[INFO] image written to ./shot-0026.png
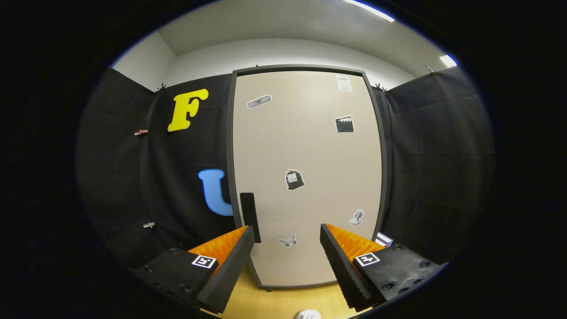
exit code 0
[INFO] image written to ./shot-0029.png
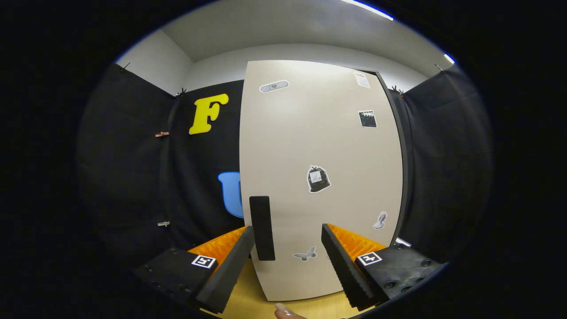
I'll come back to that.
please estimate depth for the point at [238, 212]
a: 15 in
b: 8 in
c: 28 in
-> c
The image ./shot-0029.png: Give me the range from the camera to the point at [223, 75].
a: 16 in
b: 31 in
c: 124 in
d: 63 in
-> b
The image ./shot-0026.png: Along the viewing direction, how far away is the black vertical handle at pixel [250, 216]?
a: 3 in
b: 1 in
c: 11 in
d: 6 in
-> c
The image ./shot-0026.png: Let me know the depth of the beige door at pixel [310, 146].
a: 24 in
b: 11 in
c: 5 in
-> b
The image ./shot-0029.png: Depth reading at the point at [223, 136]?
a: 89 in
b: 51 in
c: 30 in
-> c
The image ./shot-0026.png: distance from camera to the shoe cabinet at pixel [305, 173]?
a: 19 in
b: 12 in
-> b
